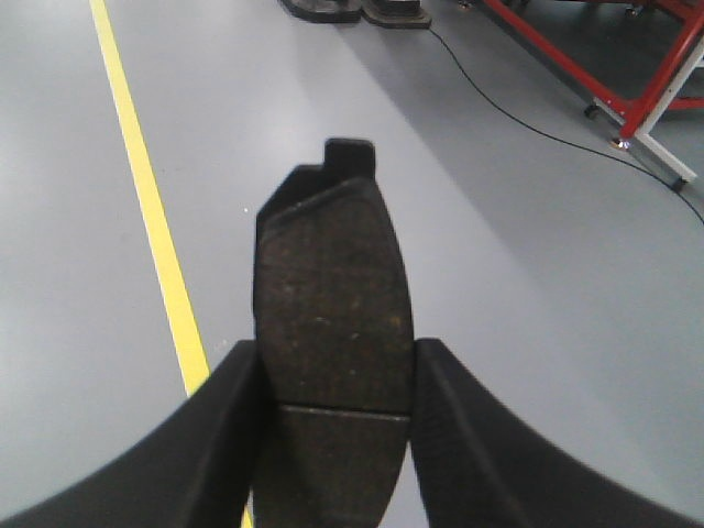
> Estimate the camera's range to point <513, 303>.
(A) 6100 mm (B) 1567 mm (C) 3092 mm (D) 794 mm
B
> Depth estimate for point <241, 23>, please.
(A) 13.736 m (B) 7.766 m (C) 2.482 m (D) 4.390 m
C
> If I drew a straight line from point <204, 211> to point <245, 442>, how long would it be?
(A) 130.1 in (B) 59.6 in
B
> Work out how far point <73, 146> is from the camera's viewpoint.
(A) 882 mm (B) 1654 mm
B
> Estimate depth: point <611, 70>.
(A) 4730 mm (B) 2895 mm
B
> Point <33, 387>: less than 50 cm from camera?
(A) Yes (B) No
B
